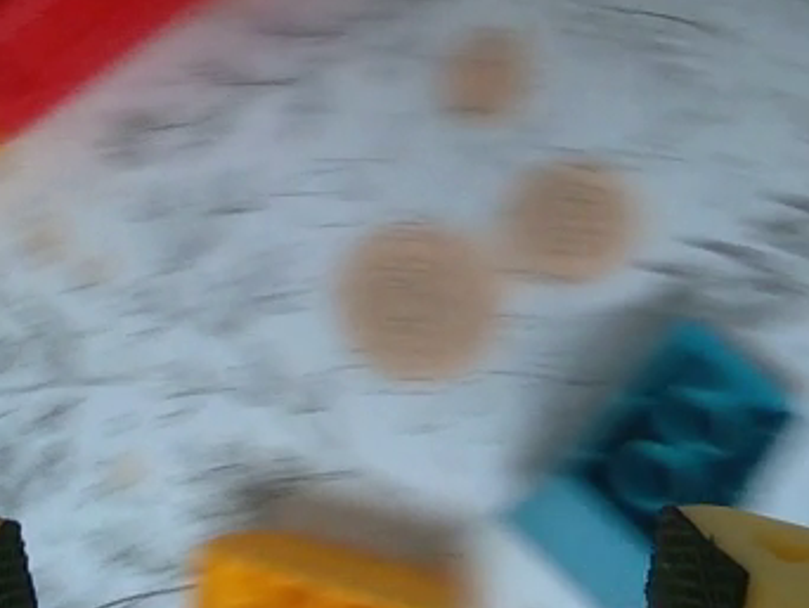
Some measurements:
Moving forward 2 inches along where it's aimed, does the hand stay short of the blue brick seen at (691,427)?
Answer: Yes
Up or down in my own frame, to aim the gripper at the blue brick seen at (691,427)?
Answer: Down
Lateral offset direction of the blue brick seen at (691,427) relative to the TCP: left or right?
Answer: Right
